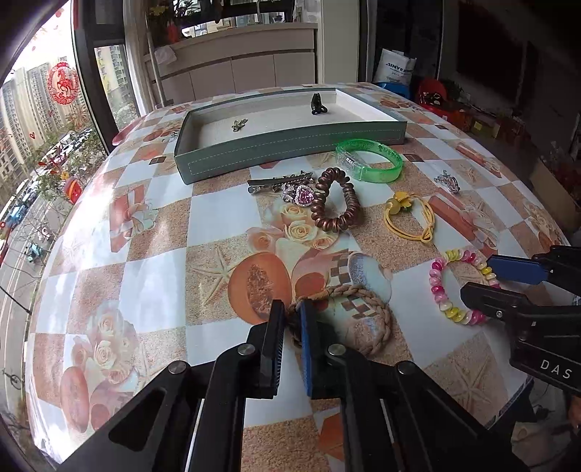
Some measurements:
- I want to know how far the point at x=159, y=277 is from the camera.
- Looks like 14.6 cm.
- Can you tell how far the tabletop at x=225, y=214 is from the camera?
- Depth: 18.4 cm.
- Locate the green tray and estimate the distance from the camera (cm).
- x=291, y=143, 22.1 cm
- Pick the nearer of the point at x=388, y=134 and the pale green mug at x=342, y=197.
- This image doesn't seem to have a pale green mug in it.
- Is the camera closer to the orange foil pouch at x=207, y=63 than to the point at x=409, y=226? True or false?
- I can't answer that: there isn't an orange foil pouch in the photo.
